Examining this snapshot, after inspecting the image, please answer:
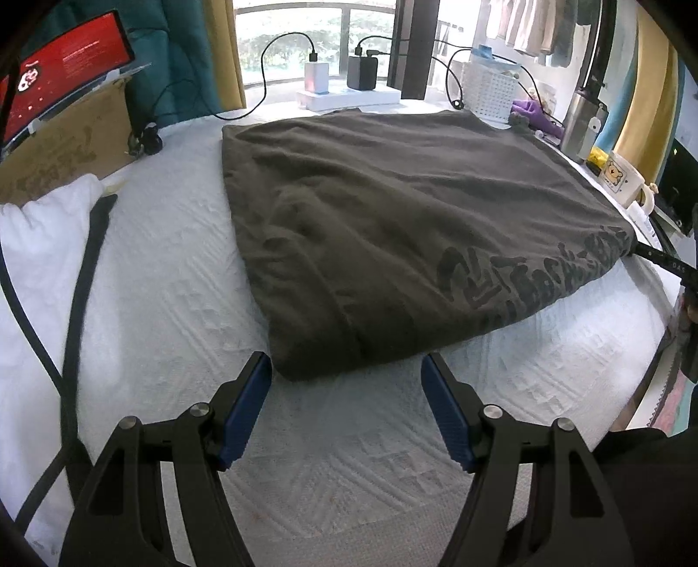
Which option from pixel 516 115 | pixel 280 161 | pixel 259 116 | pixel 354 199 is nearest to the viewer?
pixel 354 199

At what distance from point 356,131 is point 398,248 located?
200mm

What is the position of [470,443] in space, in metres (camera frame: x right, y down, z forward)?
(0.036, 0.045, 0.063)

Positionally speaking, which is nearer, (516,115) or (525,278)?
(525,278)

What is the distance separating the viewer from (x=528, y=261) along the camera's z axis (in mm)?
162

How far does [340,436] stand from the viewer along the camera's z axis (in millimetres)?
106

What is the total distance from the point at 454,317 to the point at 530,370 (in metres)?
0.065

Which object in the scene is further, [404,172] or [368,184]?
[404,172]

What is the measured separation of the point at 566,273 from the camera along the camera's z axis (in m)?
0.161

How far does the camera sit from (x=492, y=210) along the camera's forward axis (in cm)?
20.3

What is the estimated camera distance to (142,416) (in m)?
0.096

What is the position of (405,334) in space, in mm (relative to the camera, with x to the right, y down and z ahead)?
(27, 21, 120)

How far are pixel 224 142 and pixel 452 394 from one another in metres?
0.315

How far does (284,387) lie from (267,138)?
0.825 ft

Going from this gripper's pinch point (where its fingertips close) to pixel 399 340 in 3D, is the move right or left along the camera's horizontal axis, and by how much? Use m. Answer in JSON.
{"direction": "right", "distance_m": 0.024}

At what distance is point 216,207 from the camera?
0.193 meters

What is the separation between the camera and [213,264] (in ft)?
0.518

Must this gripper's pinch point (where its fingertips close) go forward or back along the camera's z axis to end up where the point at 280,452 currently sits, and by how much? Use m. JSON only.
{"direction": "back", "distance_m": 0.031}

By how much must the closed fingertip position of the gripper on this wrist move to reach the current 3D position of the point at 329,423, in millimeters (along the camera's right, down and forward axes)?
(-8, 26, -21)

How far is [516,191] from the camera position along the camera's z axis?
0.221 m

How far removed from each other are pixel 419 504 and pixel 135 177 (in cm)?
39.4

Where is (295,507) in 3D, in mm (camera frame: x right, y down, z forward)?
(-22, 94, 85)

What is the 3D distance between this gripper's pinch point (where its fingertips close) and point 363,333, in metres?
0.022

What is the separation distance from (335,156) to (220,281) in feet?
0.510

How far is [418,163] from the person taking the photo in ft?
0.781

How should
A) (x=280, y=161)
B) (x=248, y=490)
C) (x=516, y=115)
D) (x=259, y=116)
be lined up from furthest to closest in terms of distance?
1. (x=516, y=115)
2. (x=259, y=116)
3. (x=280, y=161)
4. (x=248, y=490)

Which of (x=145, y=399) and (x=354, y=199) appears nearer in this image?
(x=145, y=399)
